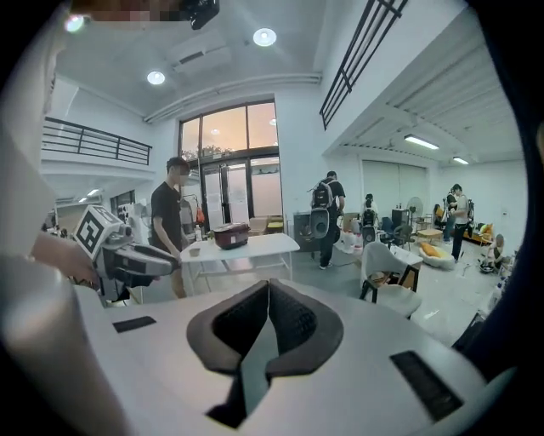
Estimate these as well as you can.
distance from camera to the spot at pixel <269, 240> in meters? Use a full sentence.
Answer: In camera coordinates, the spot at pixel <269, 240> has a depth of 1.43 m.
distance from camera to the spot at pixel <337, 149> in meters? Use a full sentence.
Answer: In camera coordinates, the spot at pixel <337, 149> has a depth of 3.11 m.
distance from camera to the spot at pixel <229, 279> in meters? Use a full sentence.
Answer: In camera coordinates, the spot at pixel <229, 279> has a depth of 1.87 m.
distance from camera to the spot at pixel <250, 206> in meters? Use a full sentence.
Answer: In camera coordinates, the spot at pixel <250, 206> has a depth of 3.86 m.
distance from camera to the spot at pixel <263, 186> in meters? Use a full sentence.
Answer: In camera coordinates, the spot at pixel <263, 186> has a depth of 3.78 m.
distance from camera to the spot at pixel <183, 122> in meters? Use a full sentence.
Answer: In camera coordinates, the spot at pixel <183, 122> has a depth of 3.66 m.
i need the depth for the spot at pixel <288, 190>
[meters] Use a full sentence.
Answer: The camera sees the spot at pixel <288, 190> at a depth of 3.40 m.
I'd like to know the distance between the spot at pixel <183, 122> and the spot at pixel <263, 186>. [meters] Use a full sentence.
Answer: The spot at pixel <263, 186> lies at a distance from the spot at pixel <183, 122> of about 4.14 m.
